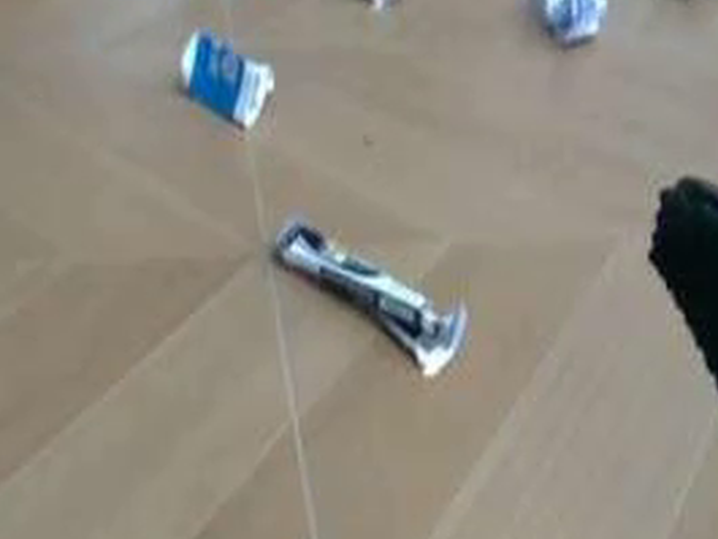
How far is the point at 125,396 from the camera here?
2.440 feet

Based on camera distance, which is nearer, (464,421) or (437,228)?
(464,421)

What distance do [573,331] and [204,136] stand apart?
45.1 cm

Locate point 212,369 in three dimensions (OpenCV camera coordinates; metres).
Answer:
(-0.133, 0.067, 0.782)

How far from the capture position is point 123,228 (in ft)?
2.938

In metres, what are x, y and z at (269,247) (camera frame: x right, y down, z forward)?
(-0.095, -0.018, 0.908)

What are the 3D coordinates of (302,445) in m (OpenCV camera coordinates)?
(-0.050, 0.109, 0.736)

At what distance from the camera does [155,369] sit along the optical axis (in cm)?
77.2

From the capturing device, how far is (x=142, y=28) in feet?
3.986

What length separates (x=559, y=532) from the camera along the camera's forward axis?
71.7 centimetres

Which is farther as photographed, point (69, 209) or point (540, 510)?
point (69, 209)

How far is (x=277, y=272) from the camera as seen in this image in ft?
2.894

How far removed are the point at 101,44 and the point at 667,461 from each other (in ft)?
2.643

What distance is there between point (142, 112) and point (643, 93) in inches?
26.34

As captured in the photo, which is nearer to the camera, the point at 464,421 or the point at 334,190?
the point at 464,421

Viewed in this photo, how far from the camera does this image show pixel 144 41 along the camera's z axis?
1.181 metres

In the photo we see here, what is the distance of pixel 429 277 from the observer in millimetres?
910

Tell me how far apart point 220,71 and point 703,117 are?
0.627 meters

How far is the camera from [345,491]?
712mm

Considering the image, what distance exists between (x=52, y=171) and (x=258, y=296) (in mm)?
285

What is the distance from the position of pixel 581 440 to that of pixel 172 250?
40.9 centimetres
